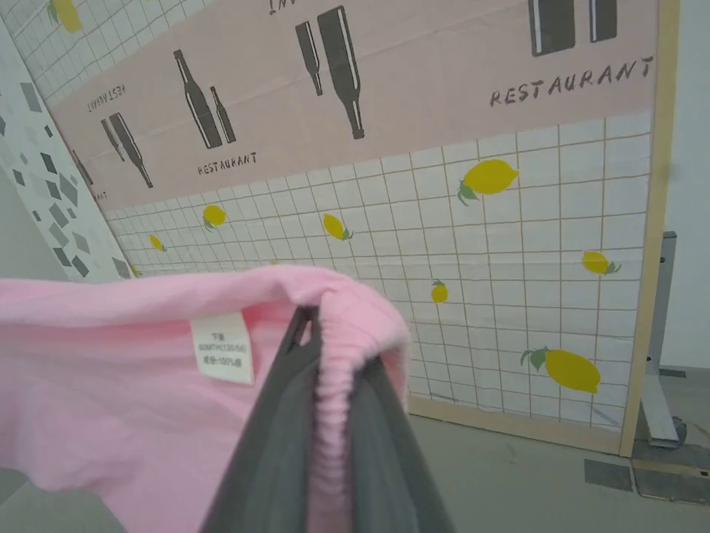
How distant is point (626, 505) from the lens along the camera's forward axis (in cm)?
58.7

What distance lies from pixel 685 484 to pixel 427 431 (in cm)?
40.8

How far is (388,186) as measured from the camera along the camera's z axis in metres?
0.585

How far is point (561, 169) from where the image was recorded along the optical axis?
0.481 meters

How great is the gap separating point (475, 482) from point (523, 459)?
0.098 meters

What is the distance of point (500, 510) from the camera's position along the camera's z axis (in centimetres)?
62.4

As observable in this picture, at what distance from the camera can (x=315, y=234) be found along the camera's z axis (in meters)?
0.690

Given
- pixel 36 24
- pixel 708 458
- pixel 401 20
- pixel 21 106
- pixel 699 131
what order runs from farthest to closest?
pixel 21 106
pixel 36 24
pixel 708 458
pixel 699 131
pixel 401 20

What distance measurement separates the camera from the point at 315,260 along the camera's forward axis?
72.4cm

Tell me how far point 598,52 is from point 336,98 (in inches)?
12.66

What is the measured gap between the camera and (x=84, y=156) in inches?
33.92

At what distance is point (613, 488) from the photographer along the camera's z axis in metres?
0.614

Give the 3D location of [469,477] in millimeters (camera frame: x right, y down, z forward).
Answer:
(205, 380, 683)

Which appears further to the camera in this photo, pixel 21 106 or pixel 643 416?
pixel 21 106

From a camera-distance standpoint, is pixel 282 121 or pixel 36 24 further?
pixel 36 24

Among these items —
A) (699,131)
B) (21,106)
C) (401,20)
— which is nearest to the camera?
(401,20)

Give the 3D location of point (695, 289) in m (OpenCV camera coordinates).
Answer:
(0.558, 0.038, 0.645)

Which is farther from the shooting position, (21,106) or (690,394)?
(21,106)

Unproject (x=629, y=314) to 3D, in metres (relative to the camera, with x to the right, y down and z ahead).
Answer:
(0.371, 0.066, 0.532)

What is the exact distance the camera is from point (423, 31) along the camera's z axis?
465 millimetres

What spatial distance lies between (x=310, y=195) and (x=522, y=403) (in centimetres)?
52.8

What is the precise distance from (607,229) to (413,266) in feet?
0.873

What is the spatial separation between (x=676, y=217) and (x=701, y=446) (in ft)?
1.238
